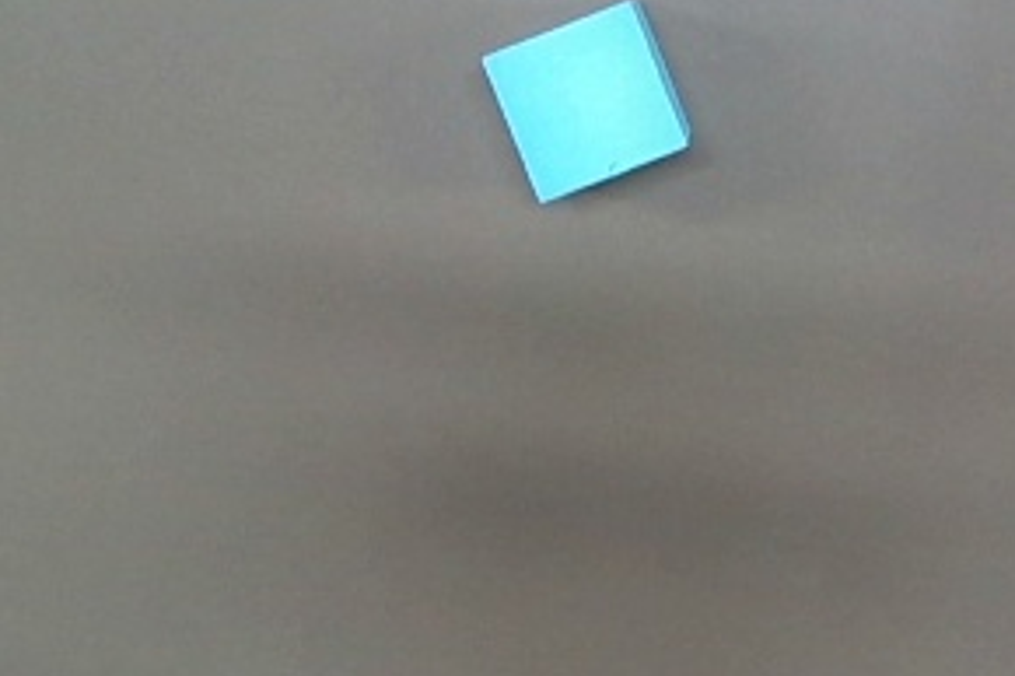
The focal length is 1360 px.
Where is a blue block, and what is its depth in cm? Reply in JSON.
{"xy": [589, 106], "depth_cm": 52.3}
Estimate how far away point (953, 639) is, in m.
0.62
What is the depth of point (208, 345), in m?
0.60
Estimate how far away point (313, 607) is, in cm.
62.5
